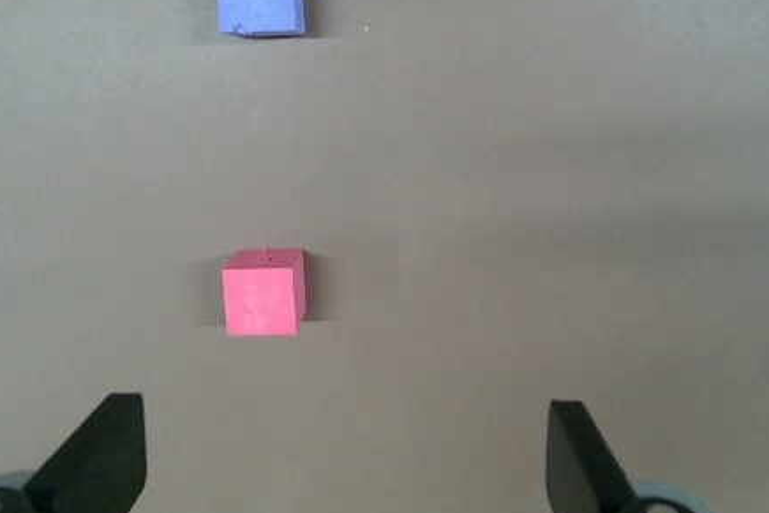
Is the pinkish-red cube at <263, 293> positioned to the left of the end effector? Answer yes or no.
yes
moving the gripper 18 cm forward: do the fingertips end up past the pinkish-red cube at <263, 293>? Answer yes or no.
no
